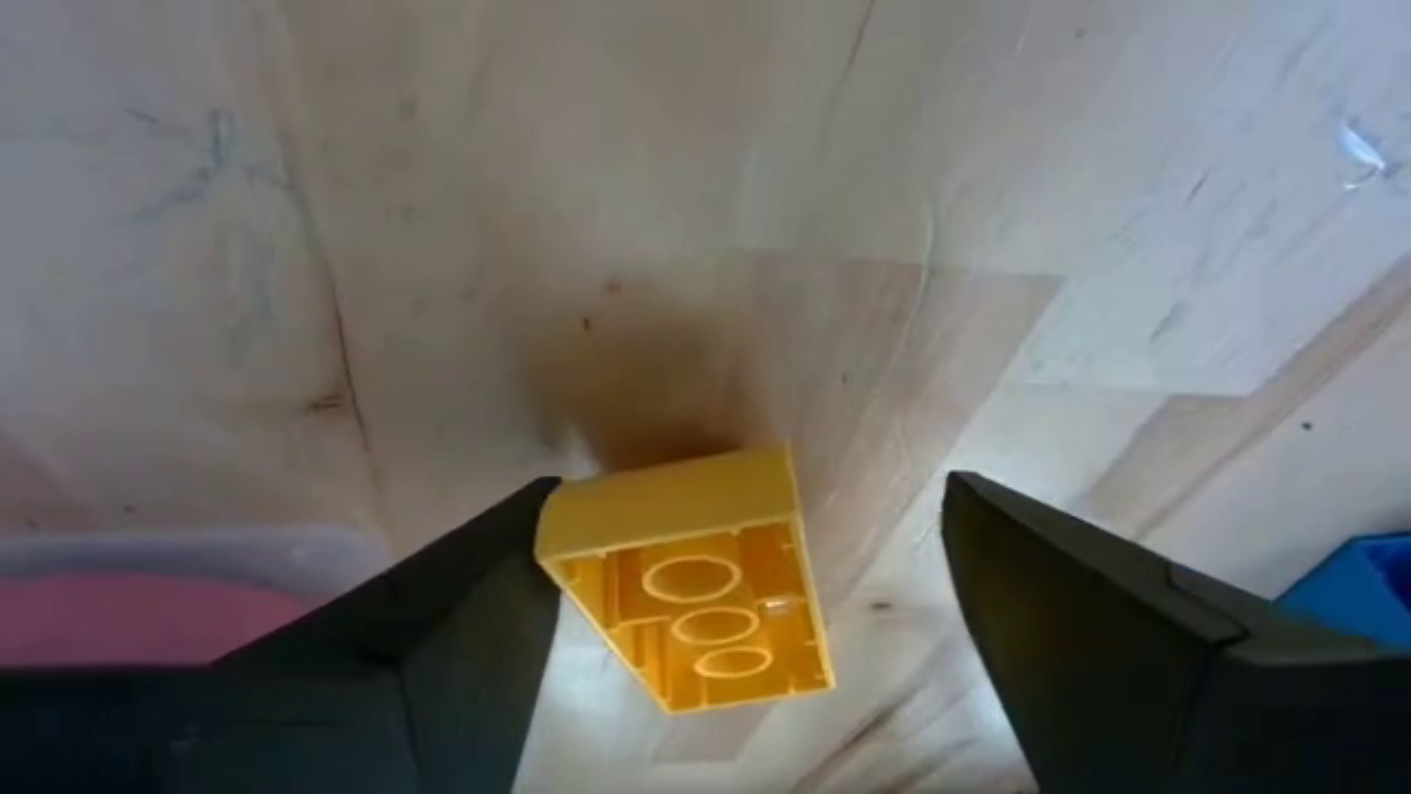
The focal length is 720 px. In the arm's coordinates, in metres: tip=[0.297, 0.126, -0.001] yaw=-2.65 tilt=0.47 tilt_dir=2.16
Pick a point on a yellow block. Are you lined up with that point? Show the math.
Yellow block: pixel (688, 578)
Where the gripper would land: (771, 516)
Offset right in the picture ≈ -0.012 m
Offset up in the picture ≈ 0.002 m
Picture right, in the arm's axes = (cos(yaw), sin(yaw)) = (cos(-2.65), sin(-2.65)) = (-0.882, -0.472)
Picture up, in the arm's axes = (-sin(yaw), cos(yaw)) = (0.472, -0.882)
Move = offset right × picture right + offset up × picture up = -0.012 × (-0.882, -0.472) + 0.002 × (0.472, -0.882) = (0.012, 0.004) m
New position = tip + move = (0.297, 0.126) + (0.012, 0.004) = (0.309, 0.130) m
Distance to move = √(0.012² + 0.004²) = 0.013 m
Lined up (within 0.02 m)? 0.013 < 0.02, so yes
